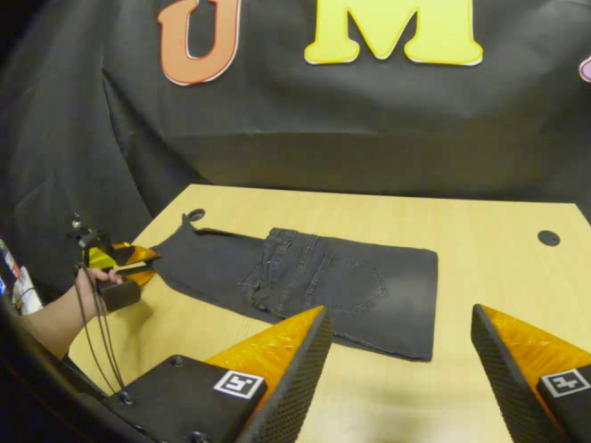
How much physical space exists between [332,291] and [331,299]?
14 mm

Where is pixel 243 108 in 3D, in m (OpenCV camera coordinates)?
(-0.138, -0.284, 0.614)

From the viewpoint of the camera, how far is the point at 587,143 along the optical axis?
1.194 ft

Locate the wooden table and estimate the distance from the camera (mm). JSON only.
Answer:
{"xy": [506, 287], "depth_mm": 375}

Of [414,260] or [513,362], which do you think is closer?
[513,362]

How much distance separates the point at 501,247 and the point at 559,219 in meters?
0.210

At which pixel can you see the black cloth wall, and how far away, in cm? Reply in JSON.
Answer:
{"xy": [381, 135], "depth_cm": 54.2}

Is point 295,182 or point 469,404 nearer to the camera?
point 469,404

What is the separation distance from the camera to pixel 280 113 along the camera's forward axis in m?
0.592

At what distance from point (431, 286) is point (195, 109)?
704 mm

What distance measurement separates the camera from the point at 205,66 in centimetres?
57.6

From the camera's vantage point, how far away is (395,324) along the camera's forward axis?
14.86 inches

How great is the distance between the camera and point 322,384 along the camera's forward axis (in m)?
0.345

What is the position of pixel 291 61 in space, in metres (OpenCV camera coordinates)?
(-0.035, -0.360, 0.505)

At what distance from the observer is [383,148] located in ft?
1.854

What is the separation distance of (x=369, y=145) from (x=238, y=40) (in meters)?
0.409

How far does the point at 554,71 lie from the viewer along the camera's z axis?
29.7 cm

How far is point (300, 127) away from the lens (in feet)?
1.962

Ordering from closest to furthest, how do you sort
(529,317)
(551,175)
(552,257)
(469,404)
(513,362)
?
(513,362), (469,404), (529,317), (552,257), (551,175)
